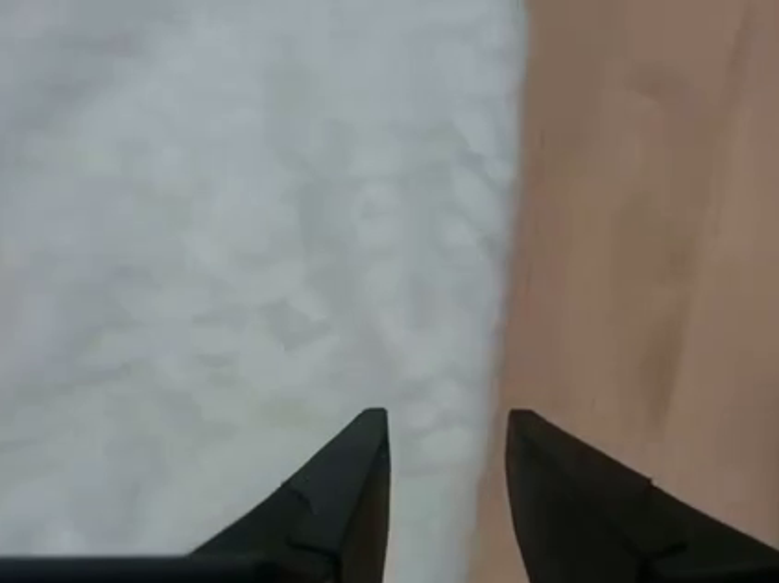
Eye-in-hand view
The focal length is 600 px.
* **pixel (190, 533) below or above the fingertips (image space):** below
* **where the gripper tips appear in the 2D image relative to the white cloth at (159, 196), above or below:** below
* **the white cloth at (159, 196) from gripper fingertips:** 14.8 cm
